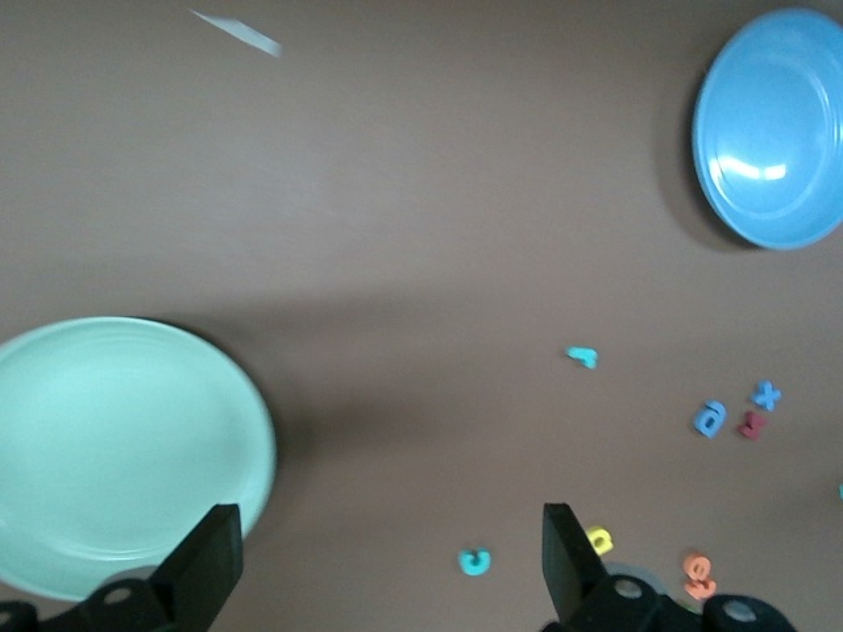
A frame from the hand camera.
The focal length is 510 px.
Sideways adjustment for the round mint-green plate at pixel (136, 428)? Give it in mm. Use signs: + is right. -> -197
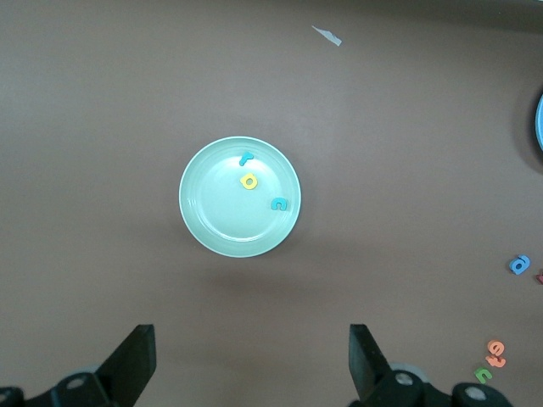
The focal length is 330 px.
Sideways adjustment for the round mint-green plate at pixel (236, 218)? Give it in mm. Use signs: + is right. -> -55
